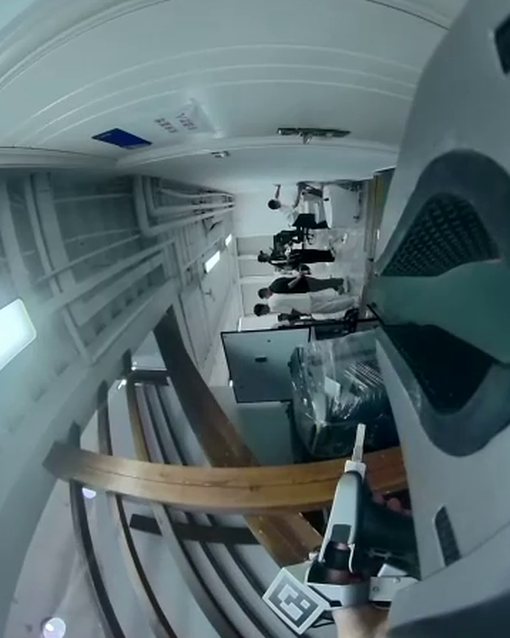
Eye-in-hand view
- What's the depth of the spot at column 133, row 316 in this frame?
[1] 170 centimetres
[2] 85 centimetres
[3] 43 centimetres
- 1
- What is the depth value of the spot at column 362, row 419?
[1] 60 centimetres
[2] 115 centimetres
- 2
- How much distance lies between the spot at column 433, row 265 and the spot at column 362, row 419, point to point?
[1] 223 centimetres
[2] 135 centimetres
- 2
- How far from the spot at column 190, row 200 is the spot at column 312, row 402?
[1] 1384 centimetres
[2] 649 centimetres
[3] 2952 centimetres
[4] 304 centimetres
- 4
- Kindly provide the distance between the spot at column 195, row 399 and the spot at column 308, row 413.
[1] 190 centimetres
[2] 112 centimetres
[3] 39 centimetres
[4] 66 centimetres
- 4
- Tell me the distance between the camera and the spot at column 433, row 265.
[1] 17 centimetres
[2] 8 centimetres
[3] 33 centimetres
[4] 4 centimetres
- 2
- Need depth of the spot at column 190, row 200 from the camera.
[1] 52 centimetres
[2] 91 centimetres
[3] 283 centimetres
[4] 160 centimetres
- 3
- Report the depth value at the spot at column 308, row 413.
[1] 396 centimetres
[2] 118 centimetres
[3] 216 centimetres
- 2
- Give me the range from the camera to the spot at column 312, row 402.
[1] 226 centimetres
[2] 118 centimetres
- 2
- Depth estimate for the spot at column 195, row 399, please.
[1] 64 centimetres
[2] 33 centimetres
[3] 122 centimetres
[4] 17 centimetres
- 3
